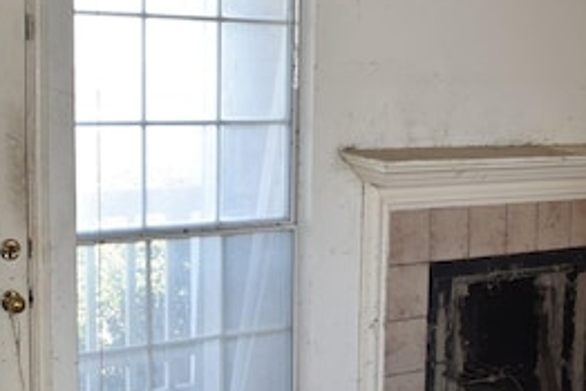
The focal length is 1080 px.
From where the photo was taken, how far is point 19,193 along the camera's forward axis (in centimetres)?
308

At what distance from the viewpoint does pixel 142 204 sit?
3.33 m

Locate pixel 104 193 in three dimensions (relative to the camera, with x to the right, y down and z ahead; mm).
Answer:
(-566, -6, 3249)

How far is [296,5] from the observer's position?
3.60 meters

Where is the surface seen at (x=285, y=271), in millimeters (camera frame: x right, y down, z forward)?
(-27, 260, 3685)

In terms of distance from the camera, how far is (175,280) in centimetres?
342

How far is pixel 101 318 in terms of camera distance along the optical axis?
10.8 feet

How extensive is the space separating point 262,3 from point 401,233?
3.15ft

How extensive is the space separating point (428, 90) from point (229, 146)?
83 centimetres

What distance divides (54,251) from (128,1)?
771 millimetres

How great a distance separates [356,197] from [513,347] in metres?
1.11

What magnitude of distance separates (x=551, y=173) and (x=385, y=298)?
2.85 feet

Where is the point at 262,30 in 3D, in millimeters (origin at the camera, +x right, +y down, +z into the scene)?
(-98, -534, 3539)

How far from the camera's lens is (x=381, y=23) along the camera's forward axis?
3753 mm

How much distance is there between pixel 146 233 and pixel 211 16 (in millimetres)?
707

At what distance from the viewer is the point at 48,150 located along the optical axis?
3.09 meters

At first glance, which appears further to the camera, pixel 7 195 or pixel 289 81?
pixel 289 81

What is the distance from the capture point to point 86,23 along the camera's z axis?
316 centimetres

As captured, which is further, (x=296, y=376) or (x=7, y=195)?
(x=296, y=376)

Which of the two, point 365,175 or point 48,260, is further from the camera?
point 365,175

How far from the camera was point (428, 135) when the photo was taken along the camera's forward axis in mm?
3931
